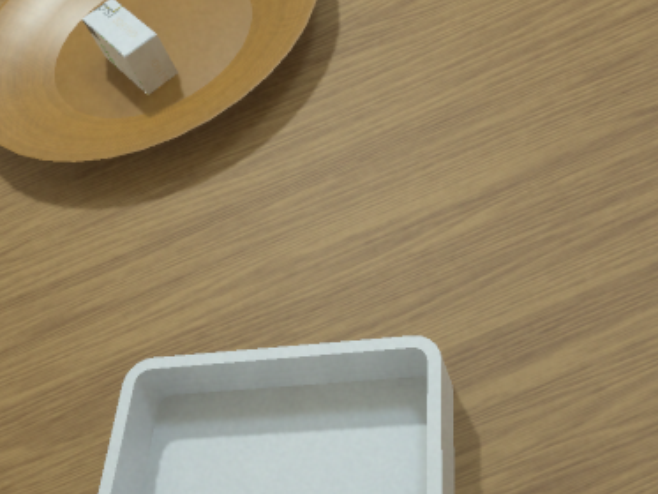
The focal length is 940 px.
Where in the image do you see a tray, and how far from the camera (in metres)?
(281, 471), 0.433 metres

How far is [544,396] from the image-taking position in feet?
1.38

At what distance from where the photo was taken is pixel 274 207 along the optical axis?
533 millimetres

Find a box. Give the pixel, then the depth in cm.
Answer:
[131,46], 59.1 cm

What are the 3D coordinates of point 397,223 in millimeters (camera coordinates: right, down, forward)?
(37, -13, 502)

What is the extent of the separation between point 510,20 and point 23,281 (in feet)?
1.08

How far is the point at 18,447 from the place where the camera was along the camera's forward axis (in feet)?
1.59

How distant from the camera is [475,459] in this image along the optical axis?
1.357 ft

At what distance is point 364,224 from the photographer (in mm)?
507

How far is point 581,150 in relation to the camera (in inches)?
19.51

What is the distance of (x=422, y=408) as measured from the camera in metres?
0.43

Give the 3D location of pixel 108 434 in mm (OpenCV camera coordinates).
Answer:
(-110, 93, 475)

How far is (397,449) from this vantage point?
1.390 feet
